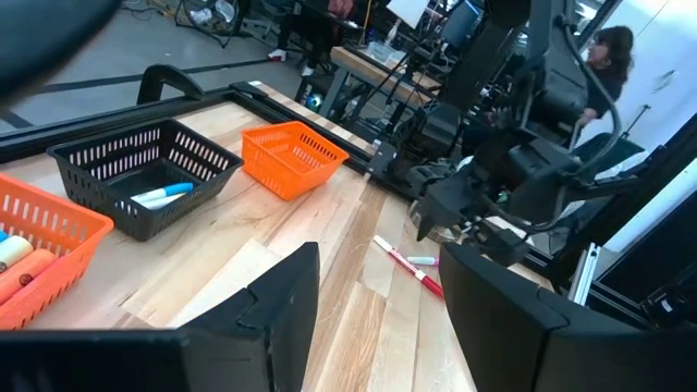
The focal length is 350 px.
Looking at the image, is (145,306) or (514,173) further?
(514,173)

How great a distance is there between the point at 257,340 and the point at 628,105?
4.636m

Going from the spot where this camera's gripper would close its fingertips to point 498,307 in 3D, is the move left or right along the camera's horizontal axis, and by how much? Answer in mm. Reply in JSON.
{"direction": "right", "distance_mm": 21}

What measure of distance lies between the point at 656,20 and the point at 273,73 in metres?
3.746

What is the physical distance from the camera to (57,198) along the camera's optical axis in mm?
260

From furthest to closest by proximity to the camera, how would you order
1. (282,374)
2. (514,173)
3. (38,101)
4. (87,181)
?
1. (38,101)
2. (514,173)
3. (87,181)
4. (282,374)

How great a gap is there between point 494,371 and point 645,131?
4626mm

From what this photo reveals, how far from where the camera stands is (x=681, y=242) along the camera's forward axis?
2.254 meters

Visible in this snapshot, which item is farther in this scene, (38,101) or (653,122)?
(653,122)

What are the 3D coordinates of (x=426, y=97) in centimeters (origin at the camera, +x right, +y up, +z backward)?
(38.5, 51.9, -179.4)

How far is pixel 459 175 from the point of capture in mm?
445

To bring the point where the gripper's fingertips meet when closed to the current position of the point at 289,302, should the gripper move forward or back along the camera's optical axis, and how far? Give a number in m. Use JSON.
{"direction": "back", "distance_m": 0.040}

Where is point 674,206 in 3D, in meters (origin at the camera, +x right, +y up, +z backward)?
(2.252, -0.048, -2.428)

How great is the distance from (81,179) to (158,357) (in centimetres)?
34.1

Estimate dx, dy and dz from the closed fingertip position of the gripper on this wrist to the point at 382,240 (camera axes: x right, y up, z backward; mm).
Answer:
(37, -41, -414)

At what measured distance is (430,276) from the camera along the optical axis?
0.510 meters

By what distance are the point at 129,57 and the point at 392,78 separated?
208.0 centimetres

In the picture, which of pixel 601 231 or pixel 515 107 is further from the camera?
pixel 601 231

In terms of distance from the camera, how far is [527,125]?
1.246ft

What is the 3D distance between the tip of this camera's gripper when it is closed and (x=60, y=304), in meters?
0.275

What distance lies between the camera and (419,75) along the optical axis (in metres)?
1.915

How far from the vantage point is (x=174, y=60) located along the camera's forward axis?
2954 millimetres

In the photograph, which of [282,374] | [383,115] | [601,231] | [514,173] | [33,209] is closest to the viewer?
[282,374]

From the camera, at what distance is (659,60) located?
11.134 feet

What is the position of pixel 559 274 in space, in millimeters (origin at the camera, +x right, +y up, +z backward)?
(397, -144, -667)

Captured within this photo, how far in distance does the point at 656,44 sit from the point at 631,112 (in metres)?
0.648

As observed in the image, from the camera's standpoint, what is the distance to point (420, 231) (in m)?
0.534
